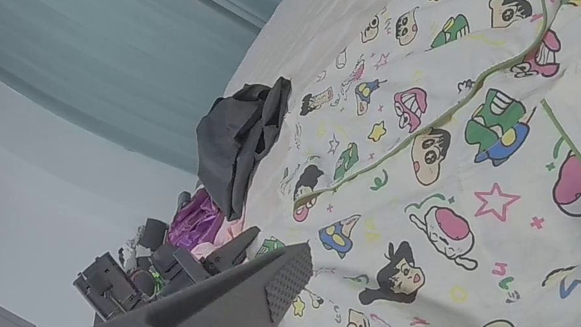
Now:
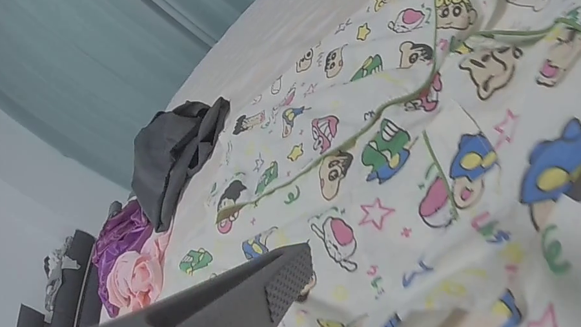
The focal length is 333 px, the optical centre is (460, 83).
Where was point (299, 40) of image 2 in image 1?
[358, 8]
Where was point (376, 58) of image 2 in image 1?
[460, 19]
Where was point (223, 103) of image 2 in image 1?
[284, 82]
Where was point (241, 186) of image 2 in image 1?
[317, 171]
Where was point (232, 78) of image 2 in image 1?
[289, 56]
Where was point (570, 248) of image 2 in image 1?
out of view
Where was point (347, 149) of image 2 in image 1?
[442, 126]
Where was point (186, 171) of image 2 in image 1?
[253, 156]
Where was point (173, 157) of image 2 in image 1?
[239, 143]
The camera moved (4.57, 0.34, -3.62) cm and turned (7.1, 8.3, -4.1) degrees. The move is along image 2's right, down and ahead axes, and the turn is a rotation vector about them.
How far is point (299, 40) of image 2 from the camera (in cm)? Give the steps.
Same point in image 1: (358, 8)
Lens distortion: too large to triangulate
Depth by eye ≈ 53.4 cm
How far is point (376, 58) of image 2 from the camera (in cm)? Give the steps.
Same point in image 1: (460, 19)
Lens distortion: small
Without the rotation = (460, 19) rotated by (-7.1, -8.3, 4.1) degrees = (415, 59)
Disparity in x = 415 - 376 = 39 px
Pixels from centre = 415 - 460 = -45 px
Depth = (focal length * move right - pixels from centre * move ahead) / disparity = (333 * 4.57 - (-45) * (-3.62)) / 39 = (1521.81 - 162.9) / 39 = 1358.91 / 39 = 34.8 cm
